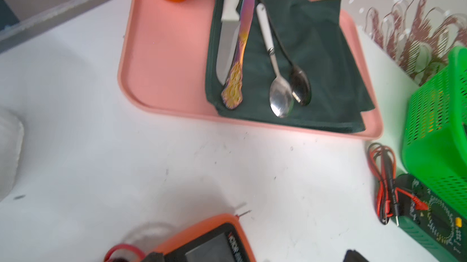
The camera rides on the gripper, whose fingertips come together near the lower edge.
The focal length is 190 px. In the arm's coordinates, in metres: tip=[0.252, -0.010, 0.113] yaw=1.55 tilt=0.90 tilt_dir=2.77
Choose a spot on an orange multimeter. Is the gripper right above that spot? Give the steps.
Orange multimeter: pixel (218, 261)
Going straight down, the gripper lands at: (224, 247)
Gap right in the picture ≈ -0.004 m
Gap up in the picture ≈ -0.008 m
Picture right, in the arm's axes = (cos(yaw), sin(yaw)) = (cos(1.55), sin(1.55)) = (0.021, 1.000)
Picture up, in the arm's axes = (-sin(yaw), cos(yaw)) = (-1.000, 0.021)
Move = gap right * picture right + gap up * picture up = -0.004 * (0.021, 1.000) + (-0.008) * (-1.000, 0.021) = (0.008, -0.004) m
Goal = tip + move = (0.252, -0.010) + (0.008, -0.004) = (0.260, -0.014) m
Length of the move = sqrt(0.008^2 + (-0.004)^2) = 0.009 m
Lined up (within 0.02 m)? 0.009 < 0.02, so yes
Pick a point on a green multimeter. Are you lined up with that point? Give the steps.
Green multimeter: pixel (439, 235)
Going straight down, the gripper lands at: (224, 247)
Gap right in the picture ≈ 0.313 m
Gap up in the picture ≈ 0.001 m
Picture right, in the arm's axes = (cos(yaw), sin(yaw)) = (cos(1.55), sin(1.55)) = (0.021, 1.000)
Picture up, in the arm's axes = (-sin(yaw), cos(yaw)) = (-1.000, 0.021)
Move = gap right * picture right + gap up * picture up = 0.313 * (0.021, 1.000) + 0.001 * (-1.000, 0.021) = (0.006, 0.313) m
Goal = tip + move = (0.252, -0.010) + (0.006, 0.313) = (0.258, 0.303) m
Length of the move = sqrt(0.006^2 + 0.313^2) = 0.313 m
Lined up (within 0.02 m)? 0.313 >= 0.02, so no
